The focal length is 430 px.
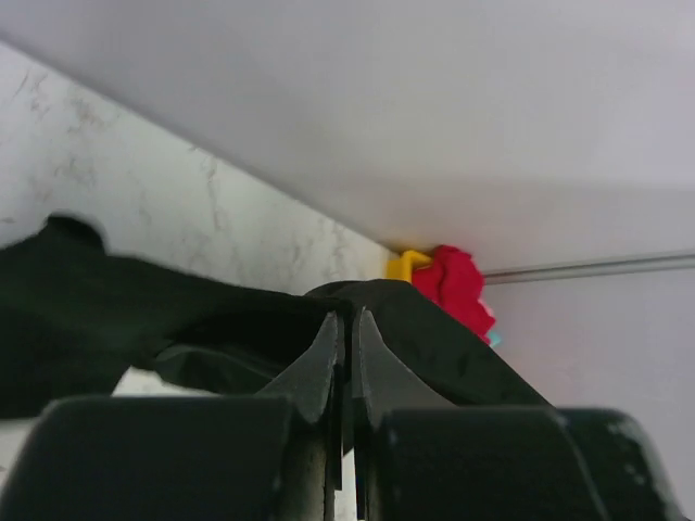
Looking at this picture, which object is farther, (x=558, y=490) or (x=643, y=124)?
(x=643, y=124)

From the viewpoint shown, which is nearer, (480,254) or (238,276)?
(238,276)

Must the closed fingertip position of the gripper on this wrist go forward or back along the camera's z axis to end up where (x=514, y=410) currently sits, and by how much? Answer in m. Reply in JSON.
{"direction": "back", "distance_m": 0.116}

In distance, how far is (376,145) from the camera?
54.5cm

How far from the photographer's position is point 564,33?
0.355 metres

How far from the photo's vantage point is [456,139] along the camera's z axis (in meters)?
0.515

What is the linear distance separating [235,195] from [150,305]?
0.299 m

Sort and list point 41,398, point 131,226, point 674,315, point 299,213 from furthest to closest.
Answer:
point 674,315 > point 299,213 > point 131,226 > point 41,398

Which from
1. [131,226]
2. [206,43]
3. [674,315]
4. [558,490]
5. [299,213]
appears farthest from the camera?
[674,315]

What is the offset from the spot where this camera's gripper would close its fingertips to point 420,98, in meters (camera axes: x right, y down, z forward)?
(0.073, -0.193, 0.301)

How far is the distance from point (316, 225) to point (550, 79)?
42.8 centimetres

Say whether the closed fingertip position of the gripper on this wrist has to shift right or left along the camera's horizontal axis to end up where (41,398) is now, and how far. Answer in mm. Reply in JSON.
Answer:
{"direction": "left", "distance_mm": 271}

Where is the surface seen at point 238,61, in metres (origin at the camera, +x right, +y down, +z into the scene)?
(-0.116, -0.202, 0.424)

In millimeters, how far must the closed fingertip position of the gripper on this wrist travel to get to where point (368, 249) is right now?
692

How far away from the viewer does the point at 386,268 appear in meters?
0.877

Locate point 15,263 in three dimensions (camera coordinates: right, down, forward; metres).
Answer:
(-0.299, 0.001, 0.372)

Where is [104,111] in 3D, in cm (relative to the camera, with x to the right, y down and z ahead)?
(-28.7, -17.4, 48.5)

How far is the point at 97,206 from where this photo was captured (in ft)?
1.539

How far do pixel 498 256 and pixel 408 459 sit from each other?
917 mm

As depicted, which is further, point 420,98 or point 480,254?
point 480,254

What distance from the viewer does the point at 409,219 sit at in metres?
0.755

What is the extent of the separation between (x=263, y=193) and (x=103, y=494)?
0.646 m

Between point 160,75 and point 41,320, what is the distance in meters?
0.275

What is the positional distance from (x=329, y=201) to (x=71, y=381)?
45.2 cm

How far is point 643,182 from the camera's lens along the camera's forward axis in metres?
0.567

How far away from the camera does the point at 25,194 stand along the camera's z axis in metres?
0.419

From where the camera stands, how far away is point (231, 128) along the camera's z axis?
1.766 ft
